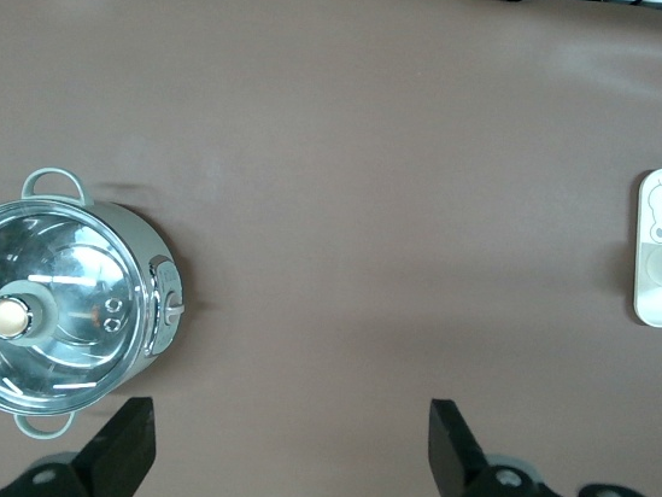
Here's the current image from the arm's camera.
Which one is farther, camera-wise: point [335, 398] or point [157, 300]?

Point [335, 398].

